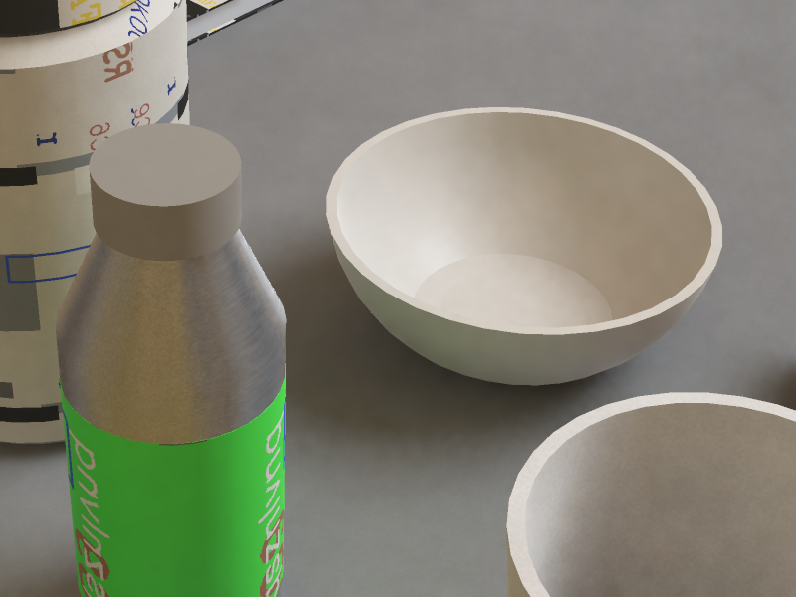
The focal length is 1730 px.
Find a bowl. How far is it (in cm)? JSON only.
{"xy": [521, 241], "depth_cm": 54.2}
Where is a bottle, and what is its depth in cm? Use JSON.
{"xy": [173, 378], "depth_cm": 34.8}
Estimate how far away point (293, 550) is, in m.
0.442
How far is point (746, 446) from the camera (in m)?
0.323
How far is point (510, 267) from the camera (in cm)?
53.7
